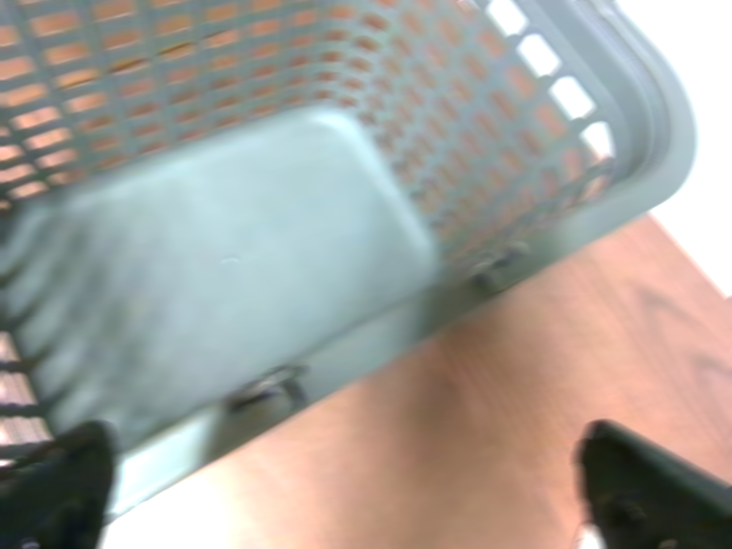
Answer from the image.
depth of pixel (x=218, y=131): 45.2 cm
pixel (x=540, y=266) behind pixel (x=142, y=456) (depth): 5.2 cm
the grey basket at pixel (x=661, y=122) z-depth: 24.9 cm
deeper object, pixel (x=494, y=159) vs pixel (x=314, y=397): pixel (x=494, y=159)
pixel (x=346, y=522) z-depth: 41.3 cm
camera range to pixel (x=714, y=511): 6.4 cm
